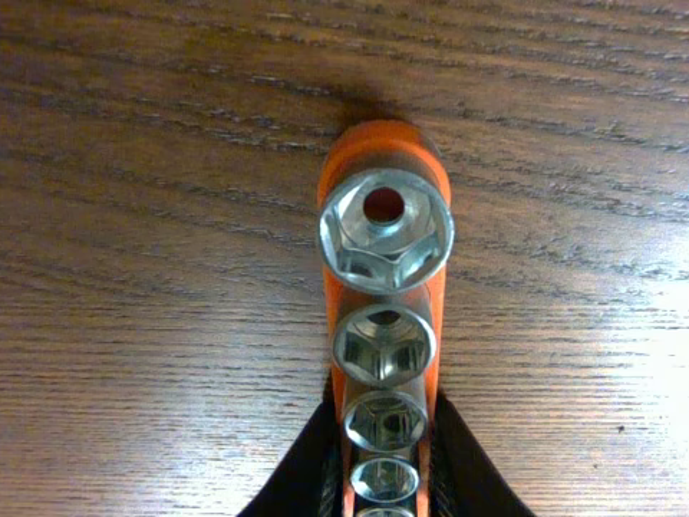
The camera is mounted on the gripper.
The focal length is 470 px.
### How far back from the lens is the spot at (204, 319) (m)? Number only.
0.089

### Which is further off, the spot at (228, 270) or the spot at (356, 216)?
spot at (228, 270)

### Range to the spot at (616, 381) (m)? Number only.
0.087

